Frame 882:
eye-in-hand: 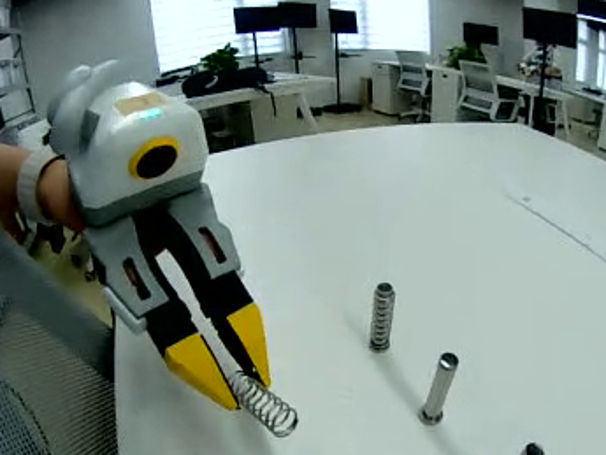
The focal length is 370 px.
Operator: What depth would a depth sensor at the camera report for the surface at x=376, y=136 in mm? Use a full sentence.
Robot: The surface at x=376, y=136 lies at roughly 863 millimeters from the camera.
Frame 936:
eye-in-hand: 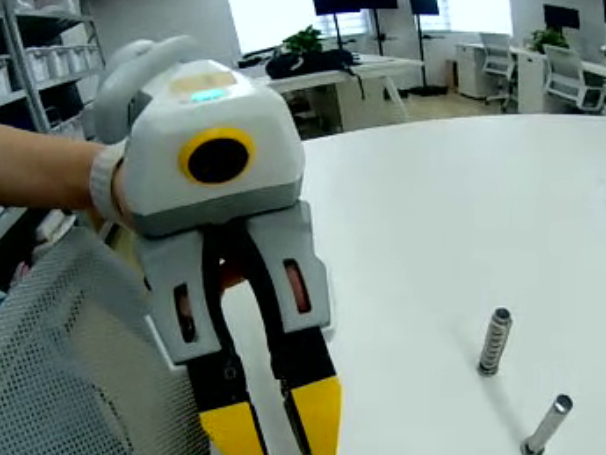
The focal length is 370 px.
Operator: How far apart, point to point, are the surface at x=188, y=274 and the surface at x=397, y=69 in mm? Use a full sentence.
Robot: The real-world distance between the surface at x=188, y=274 and the surface at x=397, y=69 is approximately 2304 millimeters.
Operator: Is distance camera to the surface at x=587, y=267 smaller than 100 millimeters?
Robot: No.
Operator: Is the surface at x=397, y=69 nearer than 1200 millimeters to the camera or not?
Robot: No.
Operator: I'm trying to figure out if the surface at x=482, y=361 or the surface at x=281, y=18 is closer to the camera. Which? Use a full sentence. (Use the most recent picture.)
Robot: Measured from the camera, the closer of the surface at x=482, y=361 and the surface at x=281, y=18 is the surface at x=482, y=361.
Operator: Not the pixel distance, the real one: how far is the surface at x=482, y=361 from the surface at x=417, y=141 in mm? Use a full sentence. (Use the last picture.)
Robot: The distance separating the surface at x=482, y=361 and the surface at x=417, y=141 is roughly 548 millimeters.
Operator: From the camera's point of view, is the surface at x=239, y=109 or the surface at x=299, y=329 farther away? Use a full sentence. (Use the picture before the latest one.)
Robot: Of the surface at x=299, y=329 and the surface at x=239, y=109, the one with the larger depth is the surface at x=239, y=109.
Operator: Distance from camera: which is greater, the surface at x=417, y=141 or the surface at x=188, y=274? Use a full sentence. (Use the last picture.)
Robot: Between the surface at x=188, y=274 and the surface at x=417, y=141, the one that lies farther from the camera is the surface at x=417, y=141.
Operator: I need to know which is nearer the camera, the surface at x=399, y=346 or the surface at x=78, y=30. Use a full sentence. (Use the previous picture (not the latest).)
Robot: Of the surface at x=399, y=346 and the surface at x=78, y=30, the camera is closer to the surface at x=399, y=346.
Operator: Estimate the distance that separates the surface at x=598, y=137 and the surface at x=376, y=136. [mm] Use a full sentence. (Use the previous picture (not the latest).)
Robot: The surface at x=598, y=137 and the surface at x=376, y=136 sit about 5512 millimeters from each other.
